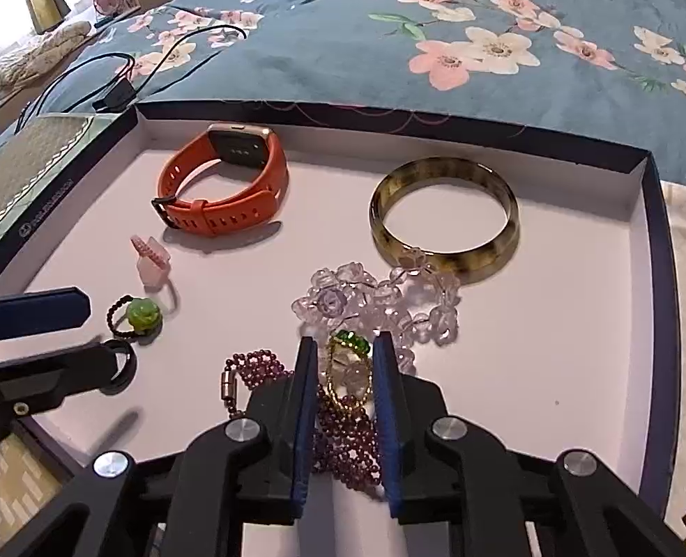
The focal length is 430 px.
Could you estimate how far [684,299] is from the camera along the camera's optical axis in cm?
13.0

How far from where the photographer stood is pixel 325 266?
0.17m

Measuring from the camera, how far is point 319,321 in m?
0.15

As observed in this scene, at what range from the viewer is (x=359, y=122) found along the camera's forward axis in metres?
0.19

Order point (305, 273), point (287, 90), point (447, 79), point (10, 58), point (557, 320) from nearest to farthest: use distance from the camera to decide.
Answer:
point (557, 320) < point (305, 273) < point (447, 79) < point (287, 90) < point (10, 58)

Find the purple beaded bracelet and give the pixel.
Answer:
[340,442]

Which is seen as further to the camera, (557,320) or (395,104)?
(395,104)

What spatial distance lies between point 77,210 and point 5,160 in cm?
22.1

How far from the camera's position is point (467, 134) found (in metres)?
0.17

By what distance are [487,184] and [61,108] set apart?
31.70 inches

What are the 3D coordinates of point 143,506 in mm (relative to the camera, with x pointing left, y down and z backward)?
(37, 44, -66)

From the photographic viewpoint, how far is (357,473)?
12.0cm

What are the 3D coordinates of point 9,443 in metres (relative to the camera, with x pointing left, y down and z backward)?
(0.152, 0.080, -0.142)

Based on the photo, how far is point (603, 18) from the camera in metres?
0.49

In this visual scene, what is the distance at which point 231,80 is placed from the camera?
0.43 meters

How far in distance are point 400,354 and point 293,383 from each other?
0.162 ft

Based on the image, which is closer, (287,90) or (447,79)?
(447,79)

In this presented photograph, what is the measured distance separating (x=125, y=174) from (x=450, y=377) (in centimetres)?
23.1
